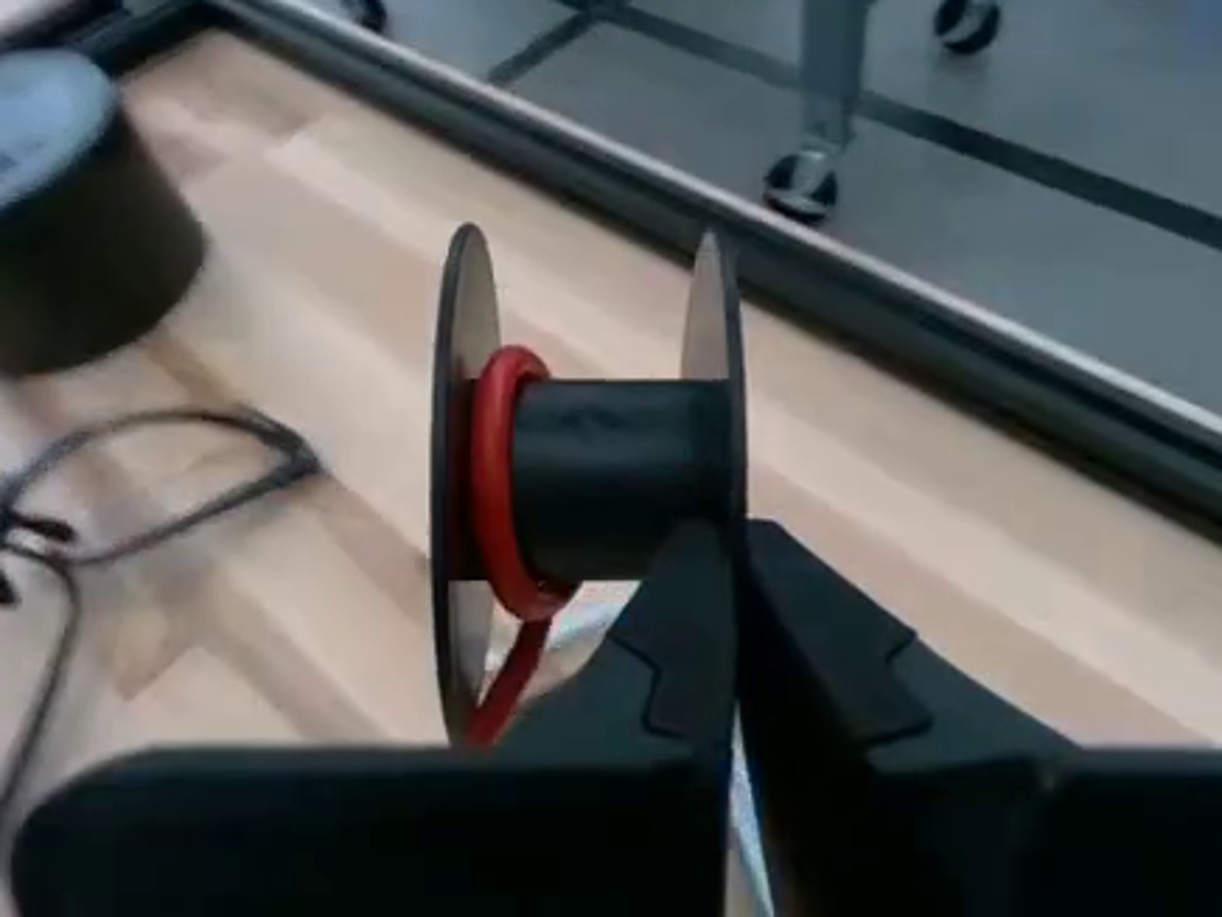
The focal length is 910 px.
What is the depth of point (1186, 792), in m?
0.034
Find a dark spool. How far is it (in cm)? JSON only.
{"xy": [623, 441], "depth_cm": 11.2}
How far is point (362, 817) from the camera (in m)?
0.034
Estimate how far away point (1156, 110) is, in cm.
160.3
